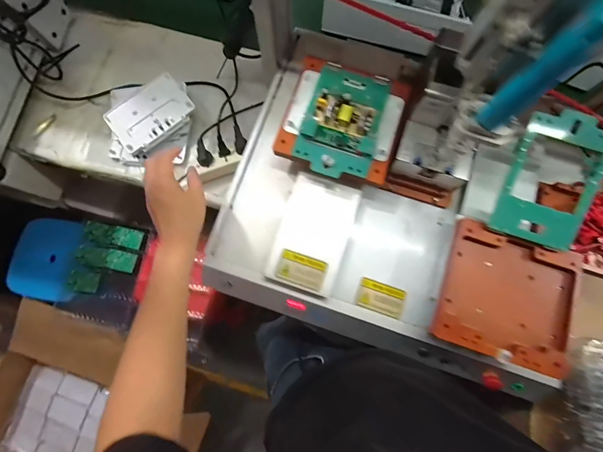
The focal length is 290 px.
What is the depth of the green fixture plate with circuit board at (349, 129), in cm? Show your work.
Opposite edges: (287, 106), (395, 137)
Physical size ≈ 19.5 cm
Apparent size = √((395 − 287)² + (137 − 106)²) = 112 px
Depth = focal length × physical size ÷ apparent size = 290 × 19.5 ÷ 112 = 50.5 cm
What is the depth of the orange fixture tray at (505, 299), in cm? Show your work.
Opposite edges: (444, 276), (572, 318)
Physical size ≈ 21.5 cm
Apparent size = √((572 − 444)² + (318 − 276)²) = 135 px
Depth = focal length × physical size ÷ apparent size = 290 × 21.5 ÷ 135 = 46.2 cm
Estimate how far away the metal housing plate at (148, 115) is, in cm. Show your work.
Opposite edges: (118, 140), (184, 87)
Physical size ≈ 20.1 cm
Apparent size = √((184 − 118)² + (140 − 87)²) = 85 px
Depth = focal length × physical size ÷ apparent size = 290 × 20.1 ÷ 85 = 68.6 cm
